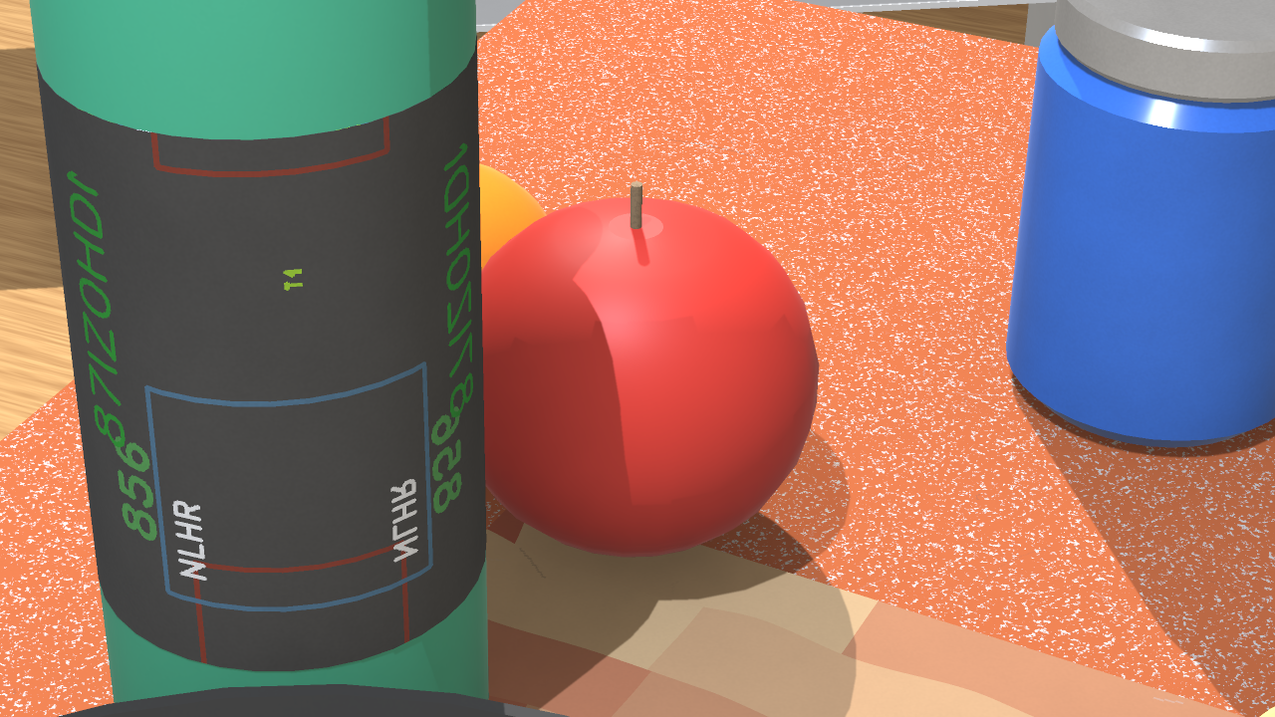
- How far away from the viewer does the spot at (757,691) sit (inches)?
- around 20.7 in
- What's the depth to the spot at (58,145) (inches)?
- around 16.9 in
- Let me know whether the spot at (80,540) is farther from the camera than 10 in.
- yes
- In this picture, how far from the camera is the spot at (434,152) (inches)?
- around 16.9 in
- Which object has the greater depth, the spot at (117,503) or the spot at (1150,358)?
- the spot at (1150,358)
